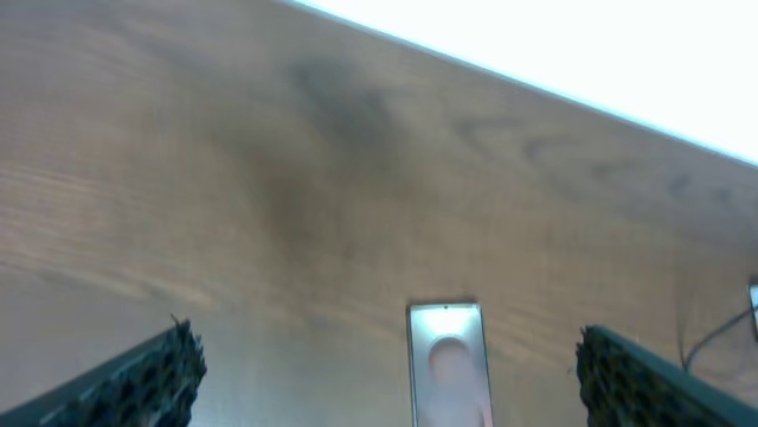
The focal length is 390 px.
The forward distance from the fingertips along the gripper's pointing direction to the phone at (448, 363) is 19.0 cm.
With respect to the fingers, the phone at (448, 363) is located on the right.
